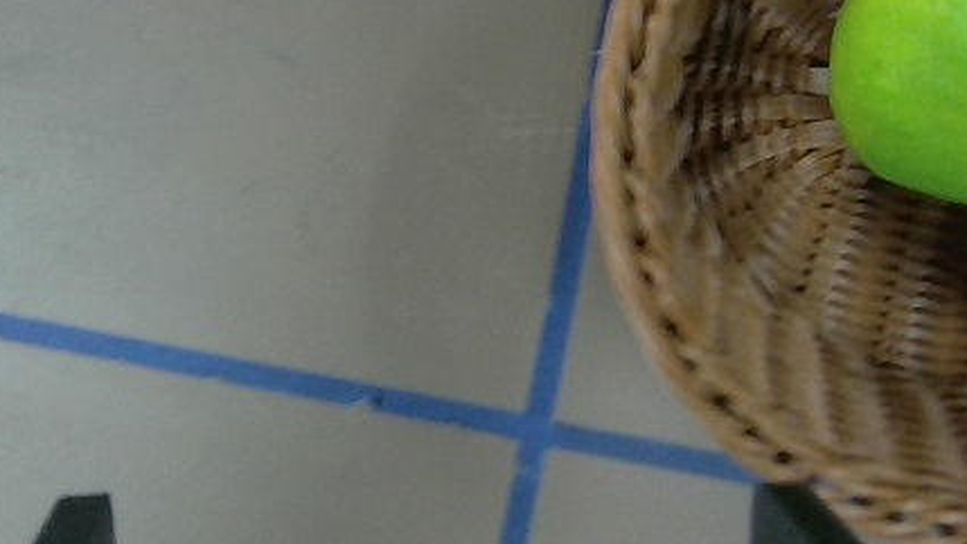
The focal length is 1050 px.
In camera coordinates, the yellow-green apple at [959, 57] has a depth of 11.0 in.
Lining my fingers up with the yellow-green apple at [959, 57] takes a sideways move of 5.9 in to the right.
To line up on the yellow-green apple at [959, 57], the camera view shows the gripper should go up.
